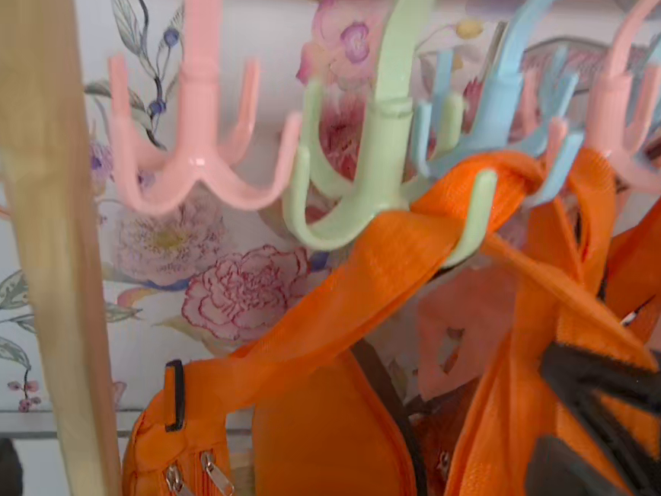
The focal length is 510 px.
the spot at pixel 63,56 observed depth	122 mm
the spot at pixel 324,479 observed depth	466 mm
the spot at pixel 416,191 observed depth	185 mm
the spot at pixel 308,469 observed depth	474 mm
